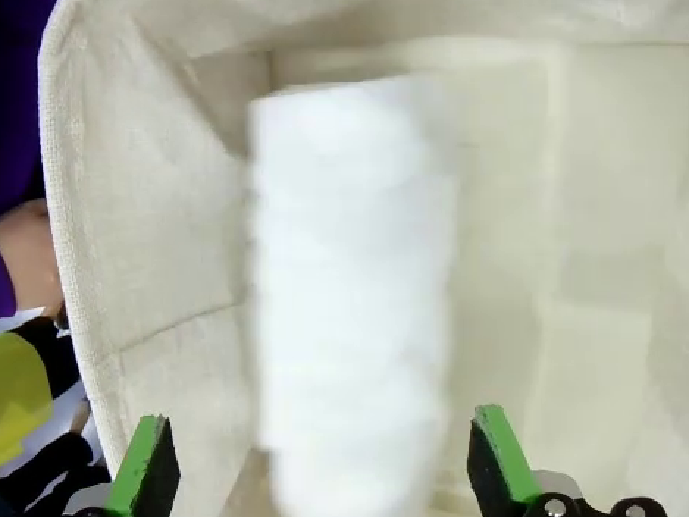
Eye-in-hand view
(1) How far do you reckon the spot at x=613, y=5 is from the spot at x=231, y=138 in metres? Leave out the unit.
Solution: 0.161
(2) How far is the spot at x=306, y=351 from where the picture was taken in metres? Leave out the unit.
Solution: 0.208
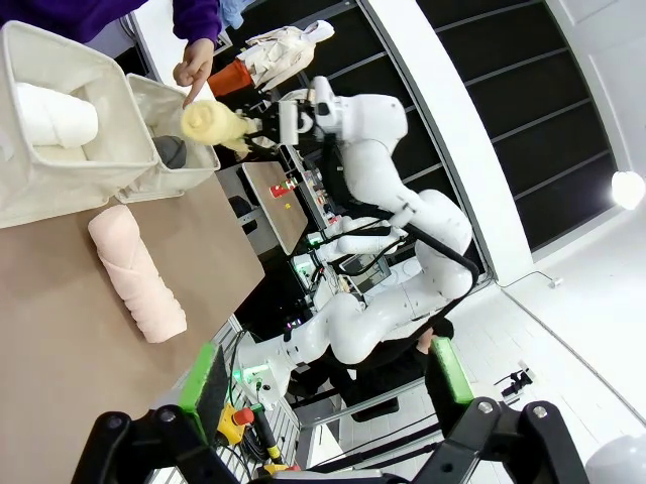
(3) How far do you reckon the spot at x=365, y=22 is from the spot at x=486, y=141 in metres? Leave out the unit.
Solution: 2.061
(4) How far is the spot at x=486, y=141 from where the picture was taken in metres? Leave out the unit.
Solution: 3.785
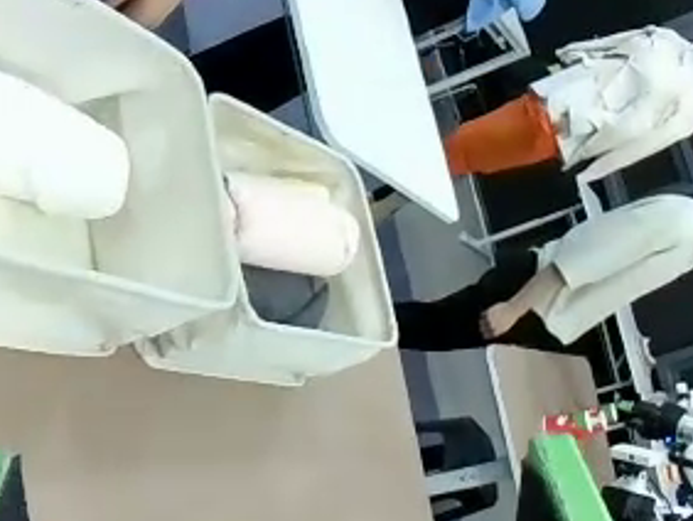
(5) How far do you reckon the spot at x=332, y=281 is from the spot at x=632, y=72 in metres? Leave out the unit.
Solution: 2.319
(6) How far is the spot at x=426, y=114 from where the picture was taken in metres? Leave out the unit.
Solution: 1.861
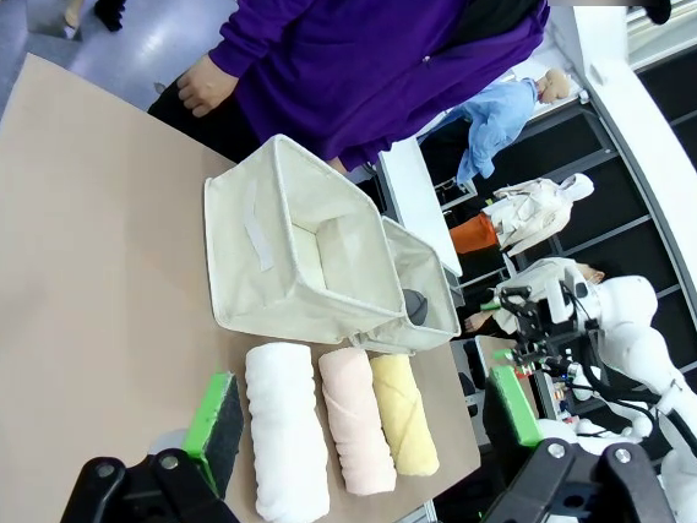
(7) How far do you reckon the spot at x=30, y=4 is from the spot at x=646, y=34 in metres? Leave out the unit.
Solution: 5.626
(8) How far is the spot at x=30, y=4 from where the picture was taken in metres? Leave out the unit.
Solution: 1.253
